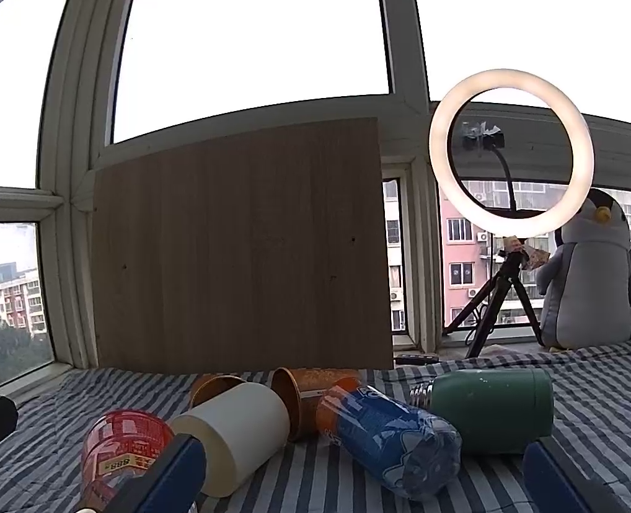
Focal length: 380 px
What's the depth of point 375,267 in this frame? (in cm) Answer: About 58.2 centimeters
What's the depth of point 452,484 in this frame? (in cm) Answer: About 24.4 centimeters
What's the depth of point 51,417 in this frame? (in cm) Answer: About 42.1 centimeters
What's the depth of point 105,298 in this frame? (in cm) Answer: About 65.5 centimeters
